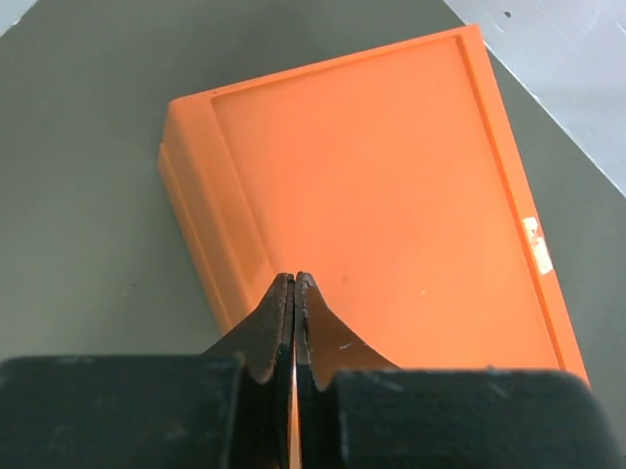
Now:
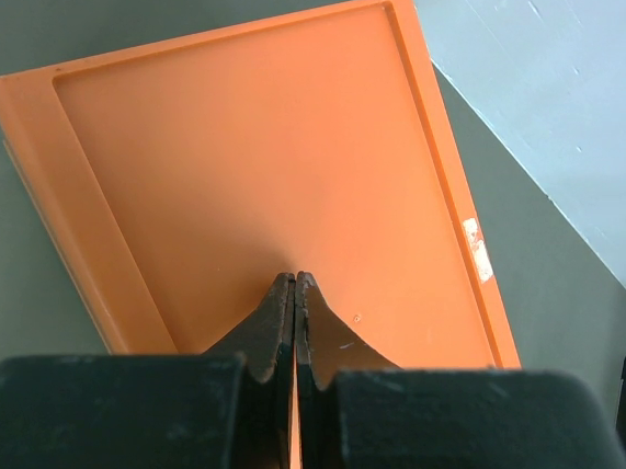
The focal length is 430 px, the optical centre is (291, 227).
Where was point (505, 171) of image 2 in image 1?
[595, 190]
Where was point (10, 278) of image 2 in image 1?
[151, 242]
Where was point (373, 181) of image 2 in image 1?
[442, 168]
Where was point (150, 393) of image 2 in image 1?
on the gripper
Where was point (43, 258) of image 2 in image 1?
[175, 228]
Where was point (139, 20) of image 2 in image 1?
[261, 47]
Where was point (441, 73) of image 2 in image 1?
[528, 93]
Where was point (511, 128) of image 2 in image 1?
[602, 147]
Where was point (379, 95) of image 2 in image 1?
[452, 101]
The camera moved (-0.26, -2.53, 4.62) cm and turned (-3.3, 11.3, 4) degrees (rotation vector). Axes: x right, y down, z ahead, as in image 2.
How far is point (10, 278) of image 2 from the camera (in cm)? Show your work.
In image 1: (151, 242)
Lens distortion: small
Without the rotation = (151, 242) rotated by (3.3, -11.3, -4) degrees = (50, 231)
Shift in y = 231 − 278 = -47 px
Pixels from centre = 231 − 227 = 4 px
Depth = (focal length × move down − pixels from centre × move ahead) ÷ shift = (430 × (-2.53) − 4 × 4.62) ÷ (-47) = (-1087.9 − 18.48) ÷ (-47) = -1106.38 ÷ (-47) = 23.5 cm
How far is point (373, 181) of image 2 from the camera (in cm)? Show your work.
In image 1: (442, 168)
Lens distortion: small
Without the rotation = (442, 168) rotated by (3.3, -11.3, -4) degrees = (348, 139)
Shift in y = 139 − 181 = -42 px
Pixels from centre = 139 − 227 = -88 px
Depth = (focal length × move down − pixels from centre × move ahead) ÷ shift = (430 × (-2.53) − (-88) × 4.62) ÷ (-42) = (-1087.9 − (-406.56)) ÷ (-42) = -681.34 ÷ (-42) = 16.2 cm
